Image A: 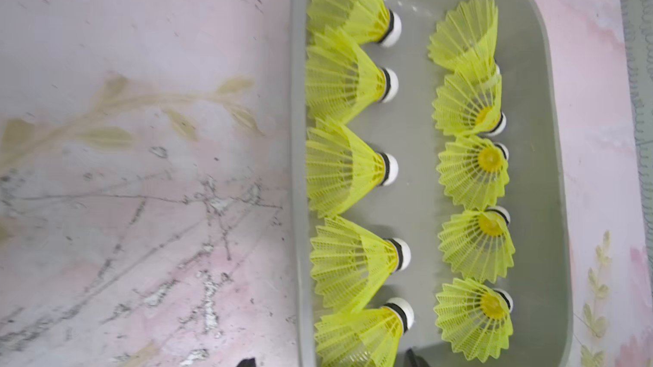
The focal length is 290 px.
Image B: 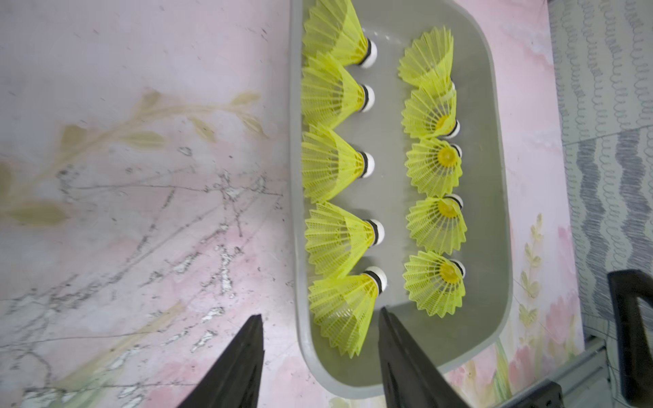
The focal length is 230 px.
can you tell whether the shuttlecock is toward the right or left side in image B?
right
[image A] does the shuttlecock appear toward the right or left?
right
